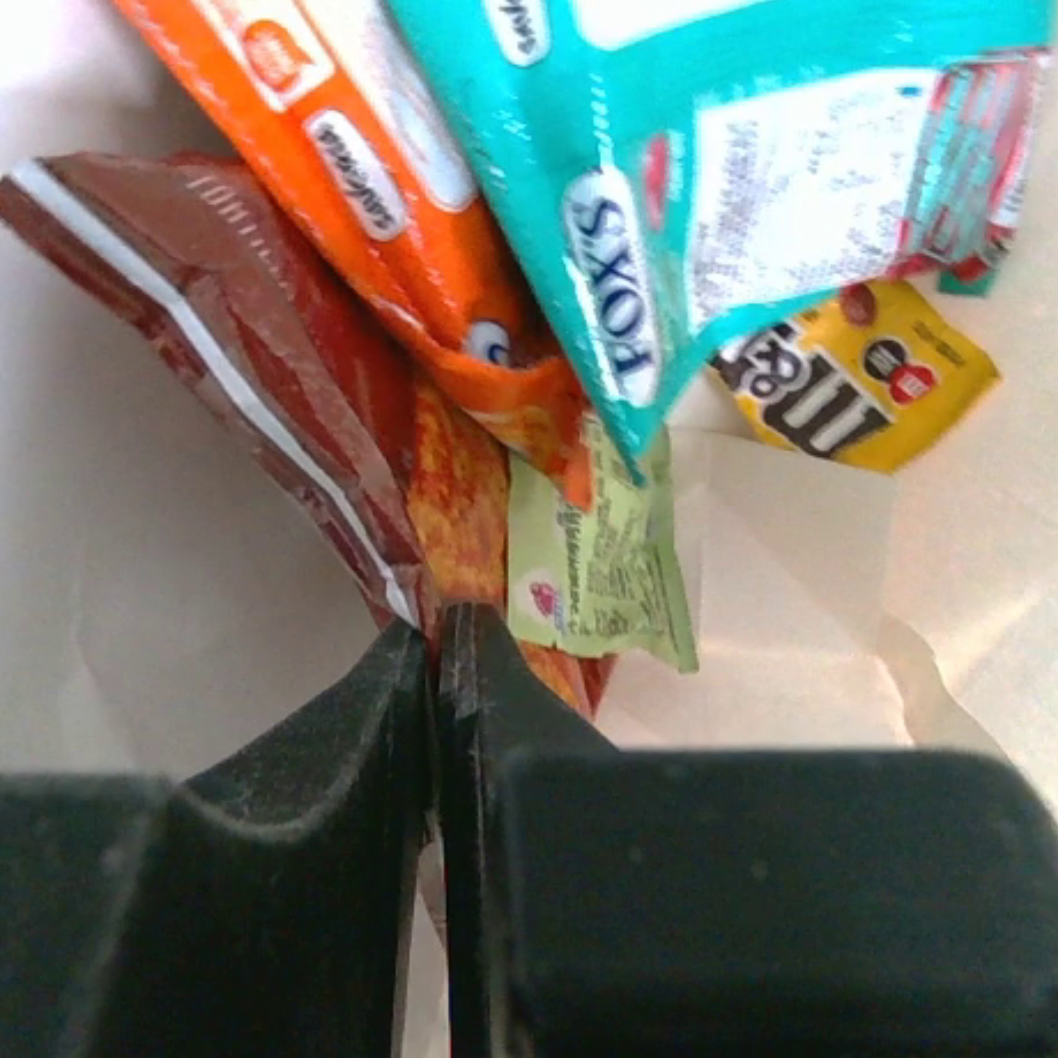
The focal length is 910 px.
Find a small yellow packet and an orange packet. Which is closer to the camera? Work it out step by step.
Small yellow packet: at (861, 380), depth ≈ 25.2 cm
Orange packet: at (284, 40), depth ≈ 14.5 cm
Compare the depths: 14.5 < 25.2
Closer: orange packet
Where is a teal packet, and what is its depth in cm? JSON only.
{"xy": [711, 139], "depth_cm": 18.5}
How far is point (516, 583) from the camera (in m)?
0.192
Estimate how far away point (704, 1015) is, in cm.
2.8
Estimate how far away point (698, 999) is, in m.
0.029
